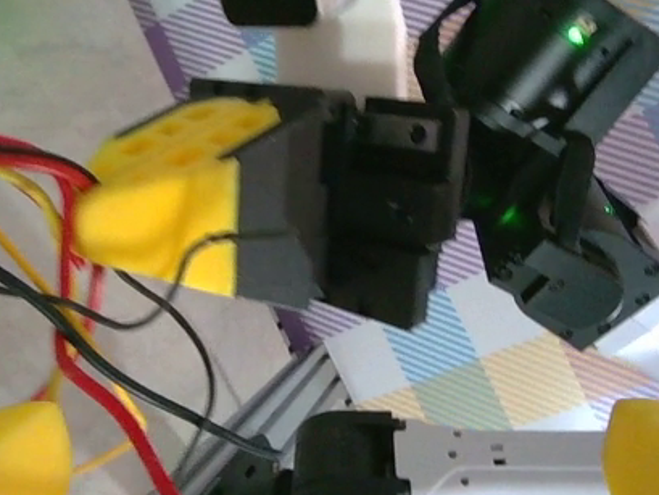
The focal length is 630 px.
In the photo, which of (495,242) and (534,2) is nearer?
(534,2)

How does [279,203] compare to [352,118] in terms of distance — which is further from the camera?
[352,118]

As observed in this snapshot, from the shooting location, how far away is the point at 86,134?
1.711ft

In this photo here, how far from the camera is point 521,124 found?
0.243m

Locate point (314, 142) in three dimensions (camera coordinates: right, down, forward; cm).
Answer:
(-0.4, -2.9, 17.3)

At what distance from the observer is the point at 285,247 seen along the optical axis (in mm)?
168

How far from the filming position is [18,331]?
1.273 feet

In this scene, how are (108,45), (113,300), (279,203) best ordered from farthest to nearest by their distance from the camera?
(108,45) → (113,300) → (279,203)

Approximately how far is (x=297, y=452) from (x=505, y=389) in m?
0.368

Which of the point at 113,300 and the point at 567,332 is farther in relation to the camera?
the point at 113,300

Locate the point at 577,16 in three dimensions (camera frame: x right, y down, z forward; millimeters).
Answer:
(88, -82, 217)

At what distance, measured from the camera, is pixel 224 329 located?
59.6cm

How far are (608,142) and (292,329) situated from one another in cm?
41.5

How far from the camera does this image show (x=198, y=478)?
477 millimetres

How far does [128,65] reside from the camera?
24.55 inches

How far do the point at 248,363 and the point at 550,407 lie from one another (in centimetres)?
34.6

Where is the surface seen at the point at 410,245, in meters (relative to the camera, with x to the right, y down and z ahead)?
(0.024, -0.001, 0.188)

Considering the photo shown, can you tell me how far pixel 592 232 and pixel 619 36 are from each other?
0.083 metres

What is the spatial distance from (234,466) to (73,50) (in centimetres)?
38.0

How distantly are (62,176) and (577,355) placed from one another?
65.8 centimetres

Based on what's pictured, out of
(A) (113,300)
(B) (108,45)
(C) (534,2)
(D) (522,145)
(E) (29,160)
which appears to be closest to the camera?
(E) (29,160)

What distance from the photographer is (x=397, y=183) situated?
18.6 cm

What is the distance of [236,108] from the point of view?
0.593 feet
